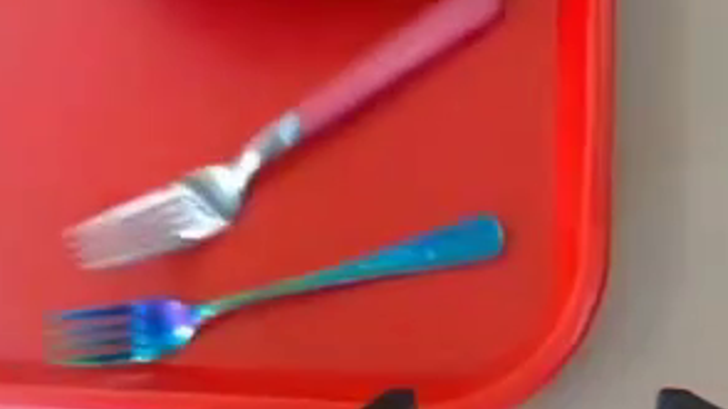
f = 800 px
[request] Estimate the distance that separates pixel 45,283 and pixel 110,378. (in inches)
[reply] 2.1 inches
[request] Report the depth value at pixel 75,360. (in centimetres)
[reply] 33.3 centimetres
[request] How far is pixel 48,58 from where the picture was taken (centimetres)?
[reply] 38.8 centimetres
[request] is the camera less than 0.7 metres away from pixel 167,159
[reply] yes
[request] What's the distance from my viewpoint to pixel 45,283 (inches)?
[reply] 13.8 inches
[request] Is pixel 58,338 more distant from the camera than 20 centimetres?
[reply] yes
